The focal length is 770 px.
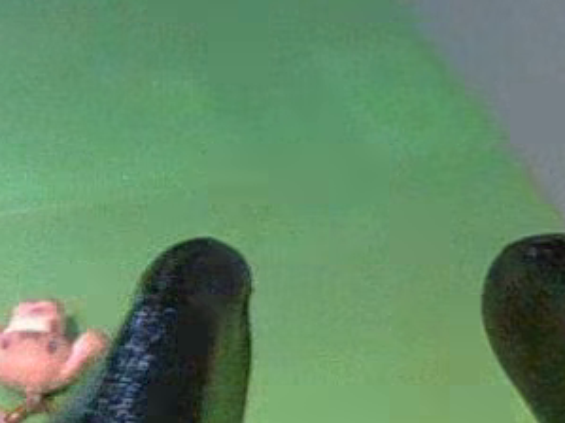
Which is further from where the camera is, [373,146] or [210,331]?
[373,146]

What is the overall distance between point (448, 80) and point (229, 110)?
125mm

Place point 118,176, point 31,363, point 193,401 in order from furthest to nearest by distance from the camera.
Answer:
1. point 118,176
2. point 31,363
3. point 193,401

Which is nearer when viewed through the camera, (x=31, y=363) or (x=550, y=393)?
(x=550, y=393)

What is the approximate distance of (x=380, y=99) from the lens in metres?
0.412

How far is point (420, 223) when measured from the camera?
0.341m

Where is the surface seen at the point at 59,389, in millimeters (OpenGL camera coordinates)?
(-79, -64, -276)

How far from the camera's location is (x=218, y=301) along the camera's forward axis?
8.2 cm

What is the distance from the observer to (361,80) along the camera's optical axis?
0.426 m

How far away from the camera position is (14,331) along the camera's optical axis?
0.896 feet

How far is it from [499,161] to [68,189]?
0.206m

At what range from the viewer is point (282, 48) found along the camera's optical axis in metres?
0.450

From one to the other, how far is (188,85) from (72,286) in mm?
151

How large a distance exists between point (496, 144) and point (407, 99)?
5.6 centimetres

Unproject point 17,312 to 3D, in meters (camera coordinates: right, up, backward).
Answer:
(-0.095, -0.037, -0.282)

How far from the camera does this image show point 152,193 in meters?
0.353

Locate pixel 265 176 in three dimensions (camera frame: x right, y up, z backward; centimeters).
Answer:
(-0.8, 1.6, -36.4)

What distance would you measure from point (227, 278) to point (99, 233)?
255 millimetres

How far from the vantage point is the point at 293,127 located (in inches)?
15.43

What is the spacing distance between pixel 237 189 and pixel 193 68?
10.7 centimetres

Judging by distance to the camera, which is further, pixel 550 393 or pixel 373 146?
pixel 373 146

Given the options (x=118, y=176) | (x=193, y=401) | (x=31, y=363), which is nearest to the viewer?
(x=193, y=401)

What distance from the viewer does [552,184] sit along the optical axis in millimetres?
349
